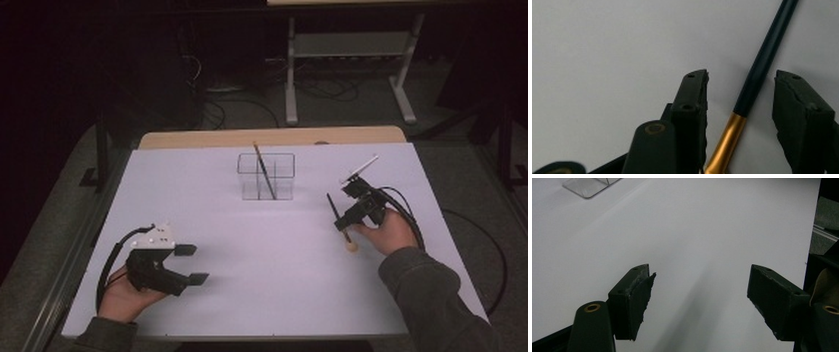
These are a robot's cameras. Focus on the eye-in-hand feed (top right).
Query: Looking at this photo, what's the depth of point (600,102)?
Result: roughly 14.8 centimeters
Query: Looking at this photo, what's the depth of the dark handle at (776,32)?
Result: roughly 11.0 centimeters
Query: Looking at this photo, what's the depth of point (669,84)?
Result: roughly 13.2 centimeters
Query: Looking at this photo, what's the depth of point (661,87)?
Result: roughly 13.4 centimeters
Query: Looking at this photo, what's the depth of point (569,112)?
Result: roughly 15.6 centimeters
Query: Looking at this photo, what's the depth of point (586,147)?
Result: roughly 15.2 centimeters
